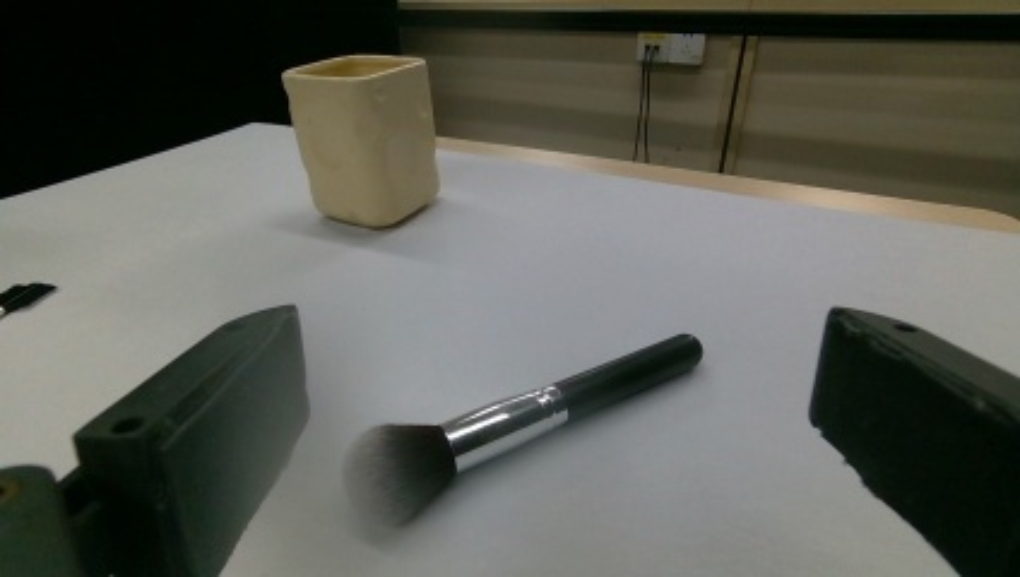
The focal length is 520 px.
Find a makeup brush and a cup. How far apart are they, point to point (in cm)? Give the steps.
Makeup brush: at (405, 457), depth ~ 18.3 cm
Cup: at (359, 97), depth ~ 33.2 cm
Offset across the image ~ 19.0 cm
Depth offset = 33.2 - 18.3 = 14.9 cm
Total distance = sqrt(offset across the image**2 + depth offset**2) = sqrt(19.0**2 + 14.9**2) = 24.1 cm
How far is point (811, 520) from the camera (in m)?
0.180
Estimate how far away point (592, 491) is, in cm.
19.4
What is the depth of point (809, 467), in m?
0.198
